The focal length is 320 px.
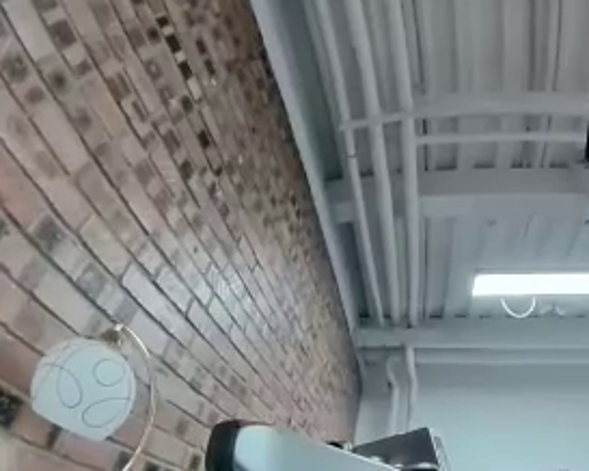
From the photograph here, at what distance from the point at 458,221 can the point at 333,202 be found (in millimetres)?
962

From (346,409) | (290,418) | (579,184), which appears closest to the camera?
(290,418)

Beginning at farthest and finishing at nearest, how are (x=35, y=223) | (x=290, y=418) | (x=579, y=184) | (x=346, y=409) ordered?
(x=346, y=409)
(x=579, y=184)
(x=290, y=418)
(x=35, y=223)

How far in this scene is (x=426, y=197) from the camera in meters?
1.965

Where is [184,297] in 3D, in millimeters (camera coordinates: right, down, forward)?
(-255, 135, 723)

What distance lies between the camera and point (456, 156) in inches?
78.41

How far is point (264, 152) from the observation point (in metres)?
1.212

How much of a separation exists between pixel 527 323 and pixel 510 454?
118.4 cm

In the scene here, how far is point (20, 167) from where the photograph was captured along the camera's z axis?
40.5 centimetres

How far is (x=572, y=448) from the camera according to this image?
1.853 metres

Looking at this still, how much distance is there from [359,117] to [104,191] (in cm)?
130.8

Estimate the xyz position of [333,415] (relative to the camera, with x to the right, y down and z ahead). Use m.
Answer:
(0.251, 1.163, 1.879)

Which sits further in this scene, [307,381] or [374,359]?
[374,359]

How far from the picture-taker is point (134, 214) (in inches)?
24.15

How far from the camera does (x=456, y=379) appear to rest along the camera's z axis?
2.632 metres

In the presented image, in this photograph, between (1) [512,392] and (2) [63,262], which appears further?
(1) [512,392]

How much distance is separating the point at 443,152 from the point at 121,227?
6.446ft

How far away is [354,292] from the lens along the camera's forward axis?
2.761 meters

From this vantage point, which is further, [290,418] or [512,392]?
[512,392]

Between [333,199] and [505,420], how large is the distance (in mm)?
2421

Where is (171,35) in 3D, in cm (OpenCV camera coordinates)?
(-29.5, -49.7, 75.0)

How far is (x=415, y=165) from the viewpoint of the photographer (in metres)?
1.638

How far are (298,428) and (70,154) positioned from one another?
53.19 inches
